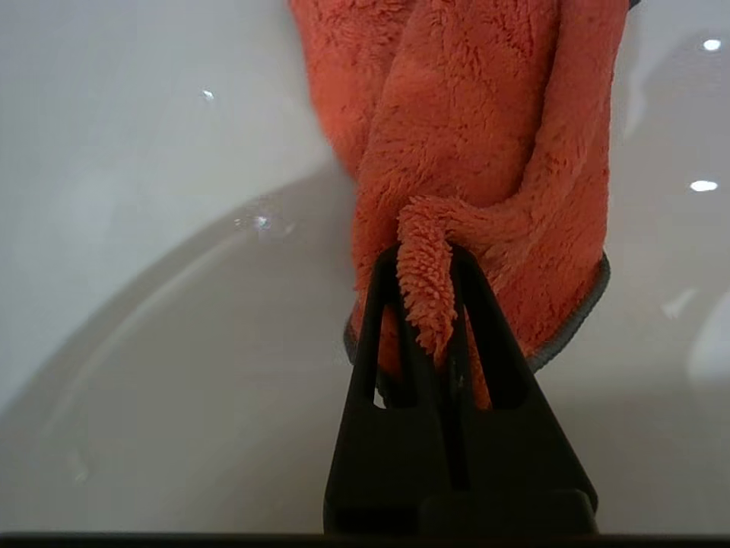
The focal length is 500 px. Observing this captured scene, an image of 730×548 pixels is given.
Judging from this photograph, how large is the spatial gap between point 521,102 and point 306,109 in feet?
0.258

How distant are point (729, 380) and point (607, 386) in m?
0.048

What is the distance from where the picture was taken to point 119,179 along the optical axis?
15.3cm

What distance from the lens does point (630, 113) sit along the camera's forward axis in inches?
7.22

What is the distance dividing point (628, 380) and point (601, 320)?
2.7cm

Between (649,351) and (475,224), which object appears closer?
(475,224)

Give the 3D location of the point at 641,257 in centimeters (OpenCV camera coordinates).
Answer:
(10.7, -0.6, 18.8)

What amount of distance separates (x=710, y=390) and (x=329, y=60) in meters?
0.190

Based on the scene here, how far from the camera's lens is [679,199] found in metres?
0.186

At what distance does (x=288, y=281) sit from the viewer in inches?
7.22

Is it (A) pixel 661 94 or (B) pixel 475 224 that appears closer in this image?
(B) pixel 475 224

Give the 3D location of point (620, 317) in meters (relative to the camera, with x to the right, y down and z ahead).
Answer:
(0.100, 0.017, 0.190)

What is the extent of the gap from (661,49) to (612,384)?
12.9 cm

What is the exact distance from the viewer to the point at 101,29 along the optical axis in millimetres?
154

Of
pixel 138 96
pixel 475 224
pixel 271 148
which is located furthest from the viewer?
pixel 271 148

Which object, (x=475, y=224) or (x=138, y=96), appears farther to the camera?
(x=138, y=96)

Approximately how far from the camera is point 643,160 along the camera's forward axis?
0.185 m

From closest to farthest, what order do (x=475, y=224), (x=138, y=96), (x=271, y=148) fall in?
1. (x=475, y=224)
2. (x=138, y=96)
3. (x=271, y=148)

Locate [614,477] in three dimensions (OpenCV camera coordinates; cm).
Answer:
(9.7, 7.9, 18.7)

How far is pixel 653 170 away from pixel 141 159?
18.2 cm

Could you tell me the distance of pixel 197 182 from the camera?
0.546ft

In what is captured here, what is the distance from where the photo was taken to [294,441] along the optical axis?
18.1 centimetres

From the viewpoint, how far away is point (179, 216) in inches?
6.35
